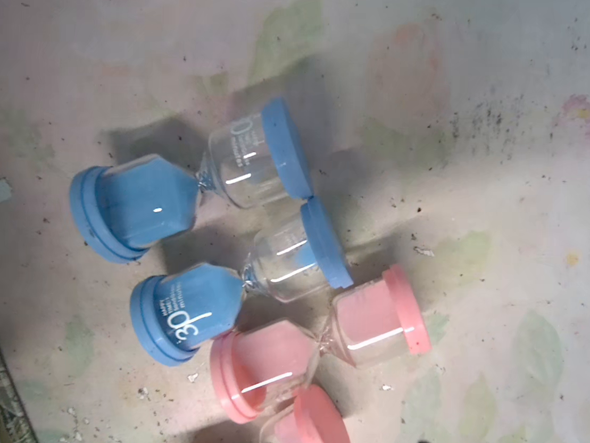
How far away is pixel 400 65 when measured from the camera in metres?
0.182

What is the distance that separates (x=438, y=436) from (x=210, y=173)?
7.56 inches

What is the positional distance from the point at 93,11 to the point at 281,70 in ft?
0.313

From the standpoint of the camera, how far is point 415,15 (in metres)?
0.179

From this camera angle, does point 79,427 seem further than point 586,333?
Yes

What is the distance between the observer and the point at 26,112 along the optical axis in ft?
0.678

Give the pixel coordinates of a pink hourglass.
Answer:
(321, 428)

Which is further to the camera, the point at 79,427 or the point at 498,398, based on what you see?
the point at 79,427

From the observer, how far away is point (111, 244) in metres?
0.172

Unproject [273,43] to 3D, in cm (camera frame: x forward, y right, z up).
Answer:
(18.8, -0.9, 8.2)

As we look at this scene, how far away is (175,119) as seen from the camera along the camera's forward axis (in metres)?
0.198

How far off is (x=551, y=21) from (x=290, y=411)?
0.761 feet

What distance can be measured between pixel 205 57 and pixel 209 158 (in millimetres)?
50

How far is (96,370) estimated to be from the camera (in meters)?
0.220

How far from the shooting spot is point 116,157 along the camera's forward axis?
0.204 meters

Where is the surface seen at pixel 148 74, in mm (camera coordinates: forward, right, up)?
(197, -73, 69)

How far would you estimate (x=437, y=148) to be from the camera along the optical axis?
0.184 meters
